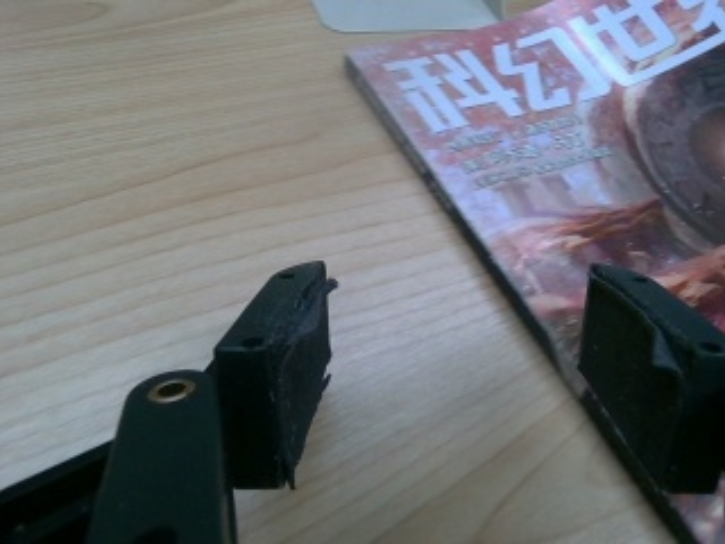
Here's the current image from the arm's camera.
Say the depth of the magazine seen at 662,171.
about 6.2 inches

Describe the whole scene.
Two black gripper fingers reach over a light wood-grain surface. On the right lies a glossy magazine with large white Chinese characters on a reddish and purple cover. Part of a pale, flat object with a rounded corner shows at the top edge.

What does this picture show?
It shows a black gripper above a light wooden surface with a colourful Chinese magazine lying on the right.

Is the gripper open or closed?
It is open.

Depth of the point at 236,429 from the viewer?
about 2.8 inches

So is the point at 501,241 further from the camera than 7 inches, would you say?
nope

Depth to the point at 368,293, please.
about 5.1 inches

